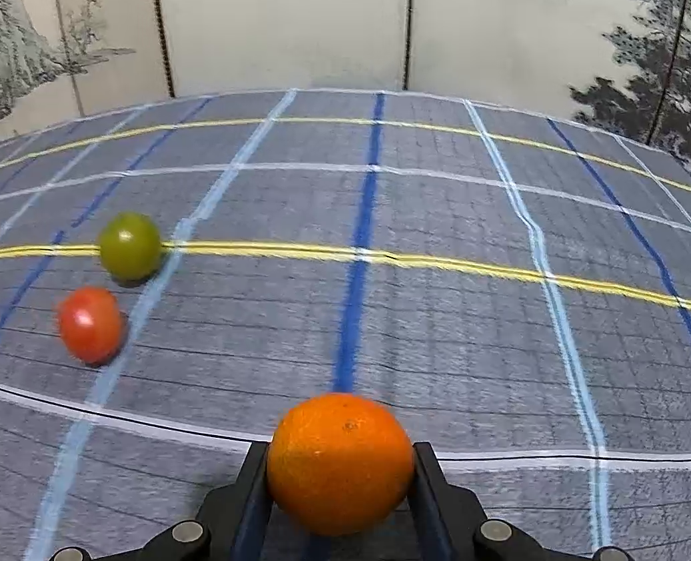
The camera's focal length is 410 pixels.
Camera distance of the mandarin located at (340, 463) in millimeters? That's 91mm.
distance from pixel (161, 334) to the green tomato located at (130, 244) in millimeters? Straight line: 51mm.
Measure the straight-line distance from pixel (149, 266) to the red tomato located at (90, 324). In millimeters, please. Approximately 53mm.
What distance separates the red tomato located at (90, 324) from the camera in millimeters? About 150mm from the camera.
